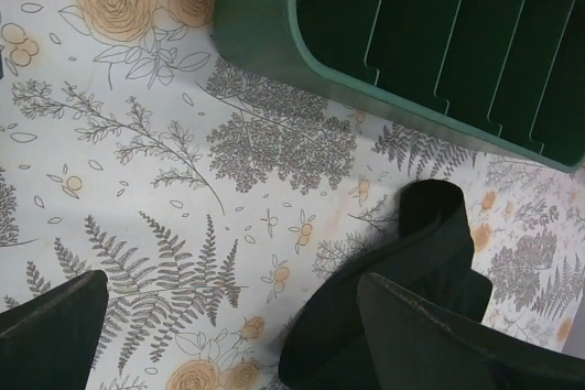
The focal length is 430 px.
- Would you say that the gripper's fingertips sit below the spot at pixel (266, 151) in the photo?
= yes
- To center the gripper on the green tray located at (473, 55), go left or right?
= right
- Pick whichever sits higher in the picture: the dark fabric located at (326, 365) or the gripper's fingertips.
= the gripper's fingertips
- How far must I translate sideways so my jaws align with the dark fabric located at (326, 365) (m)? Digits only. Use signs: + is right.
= +0.066
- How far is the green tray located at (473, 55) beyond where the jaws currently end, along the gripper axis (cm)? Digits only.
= 19.0
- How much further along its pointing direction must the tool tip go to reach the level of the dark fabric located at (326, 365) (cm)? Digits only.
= 4.1
